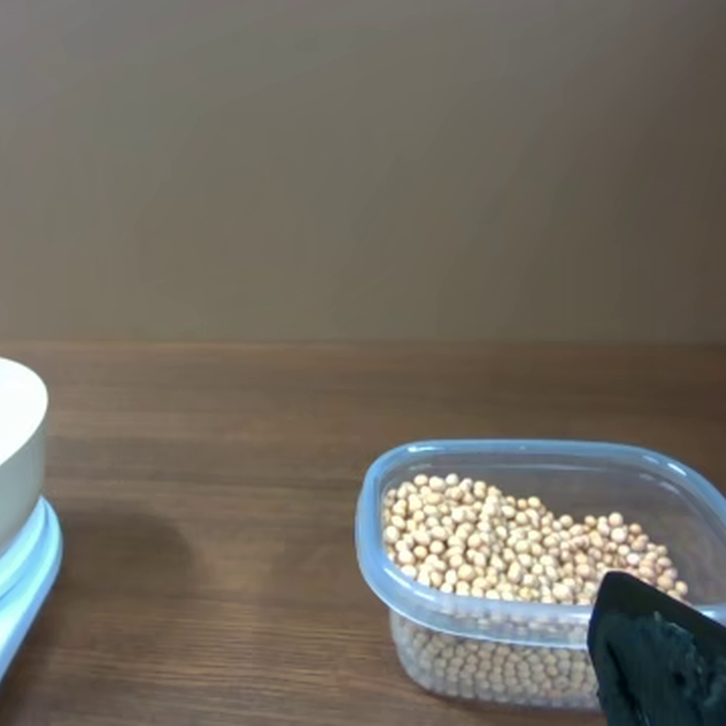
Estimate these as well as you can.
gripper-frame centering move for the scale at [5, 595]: Left 132 millimetres and down 161 millimetres
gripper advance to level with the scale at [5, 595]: 165 millimetres
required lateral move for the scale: Left
